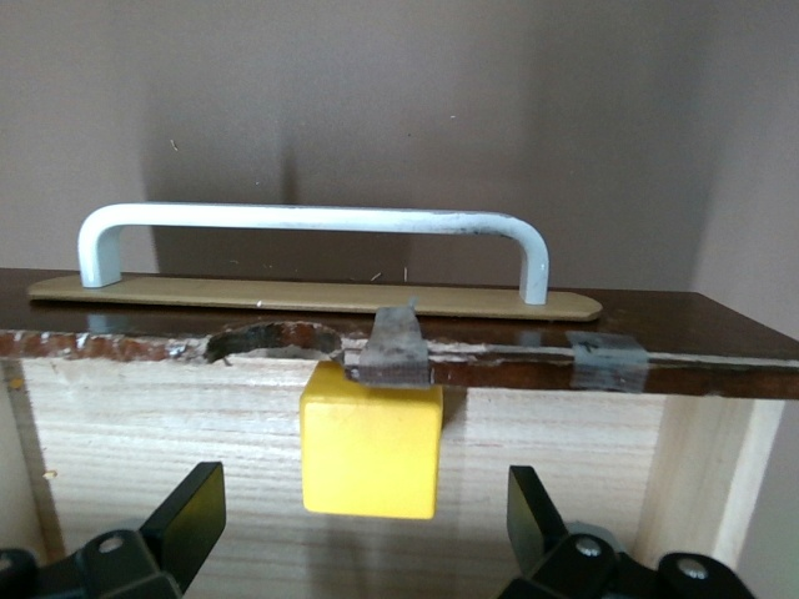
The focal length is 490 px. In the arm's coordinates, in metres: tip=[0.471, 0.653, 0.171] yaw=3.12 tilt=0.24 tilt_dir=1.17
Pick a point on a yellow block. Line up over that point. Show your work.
Yellow block: pixel (372, 456)
Going straight down, the gripper lands at: (373, 466)
Error right in the image ≈ 0.000 m
Error up in the image ≈ 0.004 m
Image right, in the arm's axes = (cos(yaw), sin(yaw)) = (cos(3.12), sin(3.12)) = (-1.000, 0.022)
Image up, in the arm's axes = (-sin(yaw), cos(yaw)) = (-0.022, -1.000)
Move = error right · image right + error up · image up = 0.000 · (-1.000, 0.022) + 0.004 · (-0.022, -1.000) = (0.000, -0.004) m
Target = tip + move = (0.471, 0.653) + (0.000, -0.004) = (0.471, 0.649) m
Distance to move = √(0.000² + (-0.004)²) = 0.004 m
Lined up already (within 0.02 m)? 0.004 < 0.02, so yes
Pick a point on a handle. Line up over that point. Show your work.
Handle: pixel (311, 219)
Going straight down, the gripper lands at: (373, 466)
Error right in the image ≈ -0.021 m
Error up in the image ≈ 0.083 m
Image right, in the arm's axes = (cos(yaw), sin(yaw)) = (cos(3.12), sin(3.12)) = (-1.000, 0.022)
Image up, in the arm's axes = (-sin(yaw), cos(yaw)) = (-0.022, -1.000)
Move = error right · image right + error up · image up = -0.021 · (-1.000, 0.022) + 0.083 · (-0.022, -1.000) = (0.019, -0.083) m
Target = tip + move = (0.471, 0.653) + (0.019, -0.083) = (0.490, 0.570) m
Distance to move = √(0.019² + (-0.083)²) = 0.085 m
Lined up already (within 0.02 m)? 0.085 ≥ 0.02, so no
